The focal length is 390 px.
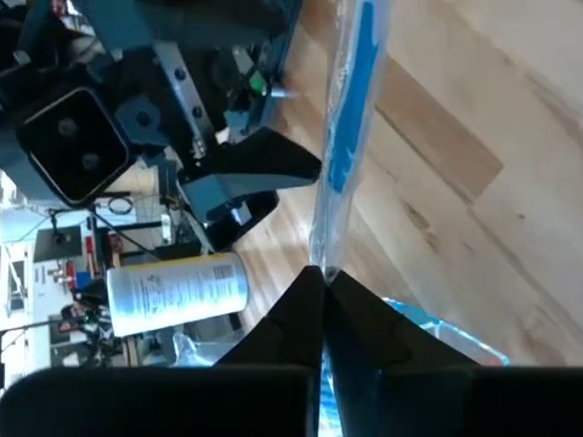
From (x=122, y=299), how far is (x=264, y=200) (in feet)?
1.43

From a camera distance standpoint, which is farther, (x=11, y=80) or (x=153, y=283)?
(x=153, y=283)

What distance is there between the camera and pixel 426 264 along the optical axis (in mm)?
314

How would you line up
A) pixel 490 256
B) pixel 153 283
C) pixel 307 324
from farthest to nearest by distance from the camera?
1. pixel 153 283
2. pixel 490 256
3. pixel 307 324

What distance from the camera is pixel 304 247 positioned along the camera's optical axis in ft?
1.61

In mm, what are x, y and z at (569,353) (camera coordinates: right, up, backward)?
(159, -78, -224)

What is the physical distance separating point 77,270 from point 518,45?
4.27 meters

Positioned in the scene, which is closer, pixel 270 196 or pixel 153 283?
pixel 270 196

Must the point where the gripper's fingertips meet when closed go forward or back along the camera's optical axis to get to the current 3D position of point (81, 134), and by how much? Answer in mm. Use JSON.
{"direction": "forward", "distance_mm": 80}

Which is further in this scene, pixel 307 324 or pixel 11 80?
pixel 11 80

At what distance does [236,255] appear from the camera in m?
0.70

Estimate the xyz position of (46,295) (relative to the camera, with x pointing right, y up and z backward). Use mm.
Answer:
(-2343, -738, -3718)

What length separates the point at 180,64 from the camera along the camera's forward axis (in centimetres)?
19.1

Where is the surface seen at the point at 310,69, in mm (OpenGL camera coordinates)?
(20, 163, -431)

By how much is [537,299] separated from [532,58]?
0.14 metres

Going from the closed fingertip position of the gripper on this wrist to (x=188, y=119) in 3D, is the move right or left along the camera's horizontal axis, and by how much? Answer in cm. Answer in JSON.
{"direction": "left", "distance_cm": 6.3}

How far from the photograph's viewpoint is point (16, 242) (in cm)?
384.3

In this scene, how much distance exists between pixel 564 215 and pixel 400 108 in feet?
0.49

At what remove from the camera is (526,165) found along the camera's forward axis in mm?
235

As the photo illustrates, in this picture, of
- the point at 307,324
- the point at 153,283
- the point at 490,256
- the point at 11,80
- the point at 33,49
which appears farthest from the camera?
the point at 153,283

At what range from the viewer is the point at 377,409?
0.214 ft

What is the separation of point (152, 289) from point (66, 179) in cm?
45.7

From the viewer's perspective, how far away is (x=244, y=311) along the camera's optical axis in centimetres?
70.3

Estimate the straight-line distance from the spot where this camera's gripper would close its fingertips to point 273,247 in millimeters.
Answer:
459

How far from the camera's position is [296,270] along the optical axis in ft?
1.69

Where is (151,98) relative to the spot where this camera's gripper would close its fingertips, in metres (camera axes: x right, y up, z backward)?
(-0.080, 0.080, -0.086)

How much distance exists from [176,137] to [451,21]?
20.4cm
